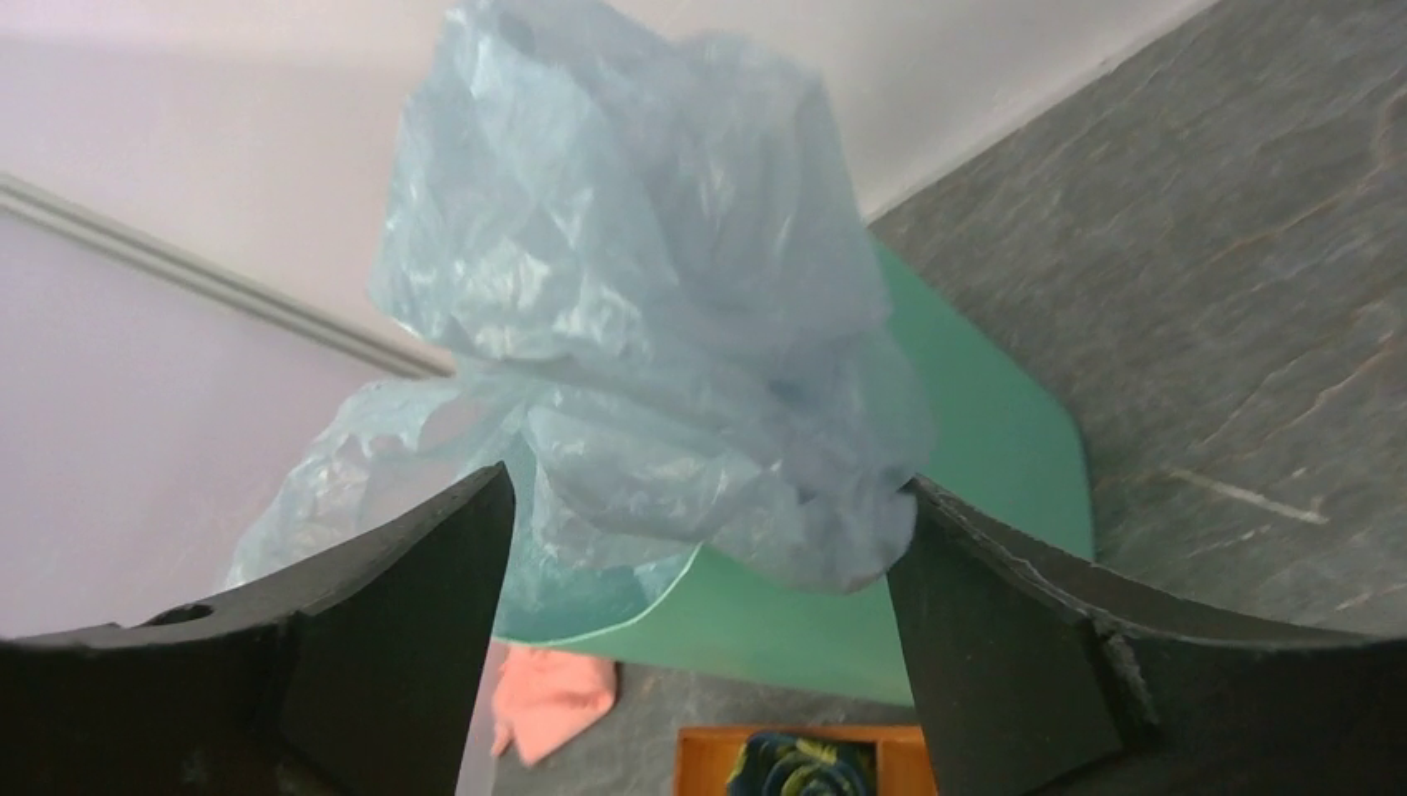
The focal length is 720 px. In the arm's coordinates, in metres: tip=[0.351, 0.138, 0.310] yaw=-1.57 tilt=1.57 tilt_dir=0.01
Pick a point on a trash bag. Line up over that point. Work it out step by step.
Trash bag: pixel (628, 256)
Where the gripper would land: (1246, 723)
Error right in the picture: about 0.033 m (as if seen from straight overhead; perspective puts the point's pixel left of the landing spot)
Error up in the picture: about 0.011 m
Picture right, in the arm's axes = (cos(yaw), sin(yaw)) = (cos(-1.57), sin(-1.57)) = (0.001, -1.000)
Picture up, in the arm's axes = (-sin(yaw), cos(yaw)) = (1.000, 0.001)
Move = error right * picture right + error up * picture up = 0.033 * (0.001, -1.000) + 0.011 * (1.000, 0.001) = (0.011, -0.033) m
New position = tip + move = (0.351, 0.138) + (0.011, -0.033) = (0.362, 0.105) m
Length of the move = sqrt(0.011^2 + (-0.033)^2) = 0.035 m
Lined up already (within 0.02 m)? 0.035 >= 0.02, so no
